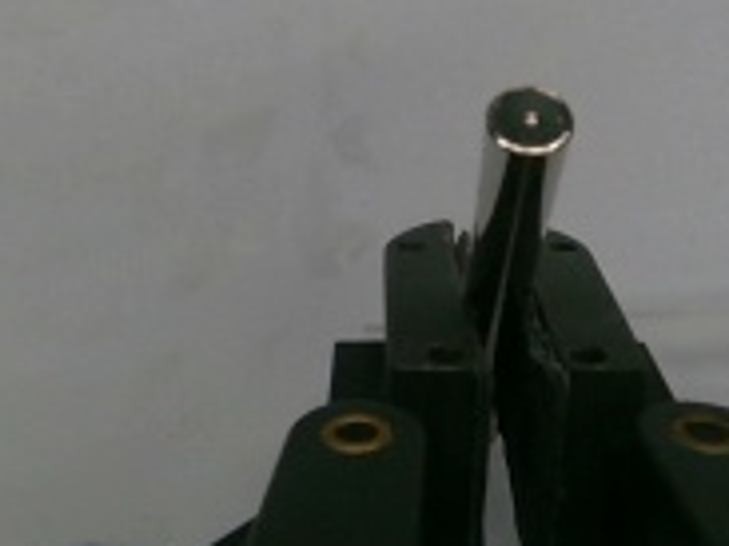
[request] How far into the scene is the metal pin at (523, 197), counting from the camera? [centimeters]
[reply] 7.8 centimeters
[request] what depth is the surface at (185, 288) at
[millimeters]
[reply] 145 millimeters
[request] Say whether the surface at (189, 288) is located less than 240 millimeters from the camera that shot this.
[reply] Yes
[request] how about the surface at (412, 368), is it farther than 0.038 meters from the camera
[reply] Yes
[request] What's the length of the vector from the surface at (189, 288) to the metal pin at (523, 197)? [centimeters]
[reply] 8.0 centimeters
